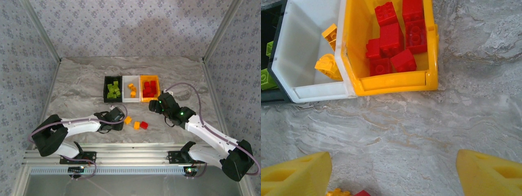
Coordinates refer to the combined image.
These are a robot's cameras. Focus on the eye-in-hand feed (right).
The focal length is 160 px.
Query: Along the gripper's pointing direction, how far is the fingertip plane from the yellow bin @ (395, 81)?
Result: about 138 mm
